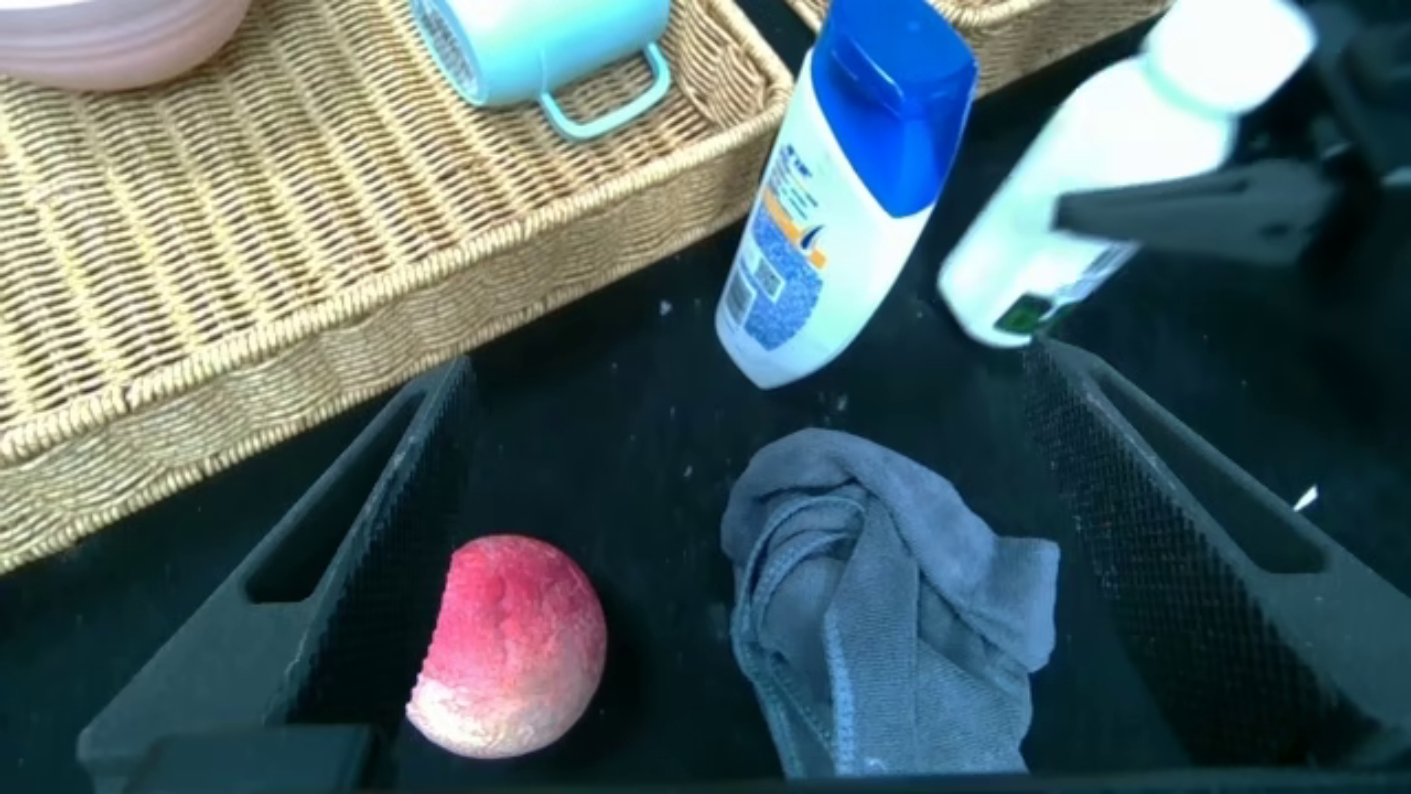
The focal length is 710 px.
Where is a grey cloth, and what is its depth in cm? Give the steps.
Pixel: (894, 603)
Endpoints: (737, 603), (1052, 603)
Apparent size = 1052 - 737 = 315 px
Actual size ≈ 10.7 cm
Distance from the camera = focal length * actual size / apparent size = 710 * 10.7 / 315 = 24.1 cm
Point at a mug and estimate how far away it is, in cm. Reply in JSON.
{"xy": [516, 47], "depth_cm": 30.2}
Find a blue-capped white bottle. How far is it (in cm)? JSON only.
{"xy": [878, 106], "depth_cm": 18.4}
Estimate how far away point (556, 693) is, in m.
0.206
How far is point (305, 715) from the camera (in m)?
0.064
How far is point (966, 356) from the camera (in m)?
0.342
